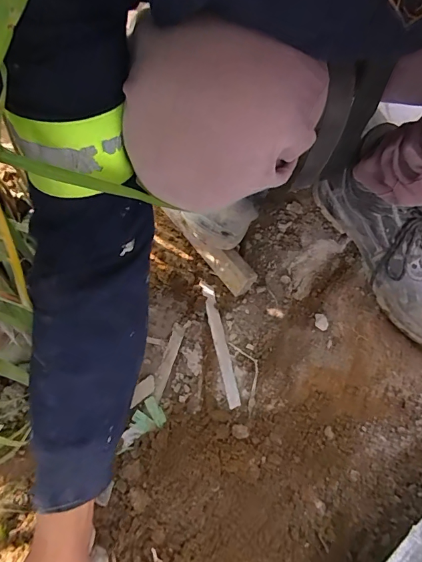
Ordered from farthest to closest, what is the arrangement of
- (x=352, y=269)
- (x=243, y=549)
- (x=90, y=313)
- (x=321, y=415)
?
(x=352, y=269)
(x=321, y=415)
(x=243, y=549)
(x=90, y=313)

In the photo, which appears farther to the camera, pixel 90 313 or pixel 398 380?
pixel 398 380

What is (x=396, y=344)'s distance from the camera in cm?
54.0

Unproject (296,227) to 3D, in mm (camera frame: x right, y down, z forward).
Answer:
(130, -83, 608)

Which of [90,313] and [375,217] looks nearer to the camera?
[90,313]

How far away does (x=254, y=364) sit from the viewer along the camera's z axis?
1.785 ft

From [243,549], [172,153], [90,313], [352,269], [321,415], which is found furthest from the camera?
[352,269]

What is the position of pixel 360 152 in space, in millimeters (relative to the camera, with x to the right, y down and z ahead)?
(191, -165, 508)

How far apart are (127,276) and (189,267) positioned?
0.267m

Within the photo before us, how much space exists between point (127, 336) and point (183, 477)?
0.216 meters

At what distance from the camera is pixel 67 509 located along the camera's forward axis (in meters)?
0.325

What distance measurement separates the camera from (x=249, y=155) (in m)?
0.233

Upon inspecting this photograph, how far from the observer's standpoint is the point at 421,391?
1.696ft

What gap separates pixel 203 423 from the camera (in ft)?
1.680

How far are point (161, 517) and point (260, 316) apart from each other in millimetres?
273

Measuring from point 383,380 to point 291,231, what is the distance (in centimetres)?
24.2

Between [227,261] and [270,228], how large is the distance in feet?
0.318

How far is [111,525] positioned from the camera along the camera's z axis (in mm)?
450

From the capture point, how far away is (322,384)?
526 mm

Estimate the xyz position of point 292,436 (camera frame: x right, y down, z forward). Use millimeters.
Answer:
(100, 190, 502)

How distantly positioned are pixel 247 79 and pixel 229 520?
46.2cm

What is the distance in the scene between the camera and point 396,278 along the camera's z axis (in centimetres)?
51.0
